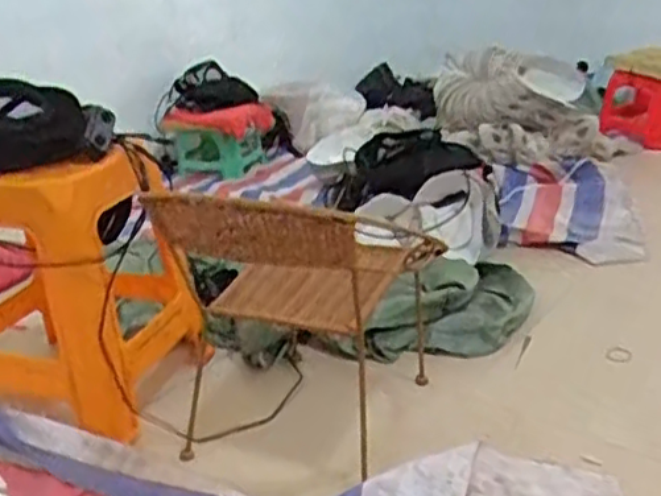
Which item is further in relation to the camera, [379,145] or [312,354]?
[379,145]

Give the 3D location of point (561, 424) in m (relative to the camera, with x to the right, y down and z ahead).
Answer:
(0.390, 0.297, 1.350)

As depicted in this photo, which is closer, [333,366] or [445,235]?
[333,366]

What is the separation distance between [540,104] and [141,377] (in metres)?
1.395

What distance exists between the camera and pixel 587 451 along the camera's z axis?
4.323 feet

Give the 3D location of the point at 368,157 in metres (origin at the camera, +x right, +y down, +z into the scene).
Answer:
(0.095, -0.225, 1.995)

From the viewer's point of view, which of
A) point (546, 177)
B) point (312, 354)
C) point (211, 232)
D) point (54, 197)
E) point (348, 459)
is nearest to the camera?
point (211, 232)

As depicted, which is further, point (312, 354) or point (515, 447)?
point (312, 354)

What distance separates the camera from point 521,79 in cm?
220.7

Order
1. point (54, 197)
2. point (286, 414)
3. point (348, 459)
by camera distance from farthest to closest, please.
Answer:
point (286, 414) > point (348, 459) > point (54, 197)

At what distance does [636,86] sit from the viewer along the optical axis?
252.2 cm

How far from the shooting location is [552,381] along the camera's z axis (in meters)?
1.486

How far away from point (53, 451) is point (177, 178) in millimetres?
1403

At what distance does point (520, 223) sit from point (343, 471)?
1.059 metres

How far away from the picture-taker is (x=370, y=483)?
121.7 cm

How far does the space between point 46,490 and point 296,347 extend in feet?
1.774

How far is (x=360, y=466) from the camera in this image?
4.098 feet

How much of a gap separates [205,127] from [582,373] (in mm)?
1443

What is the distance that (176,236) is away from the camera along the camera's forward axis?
43.50 inches

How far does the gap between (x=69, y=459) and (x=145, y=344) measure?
270 mm

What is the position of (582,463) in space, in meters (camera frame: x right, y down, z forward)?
(0.409, 0.350, 1.297)

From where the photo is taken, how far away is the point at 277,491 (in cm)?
126.9

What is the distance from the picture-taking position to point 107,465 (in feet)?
4.331
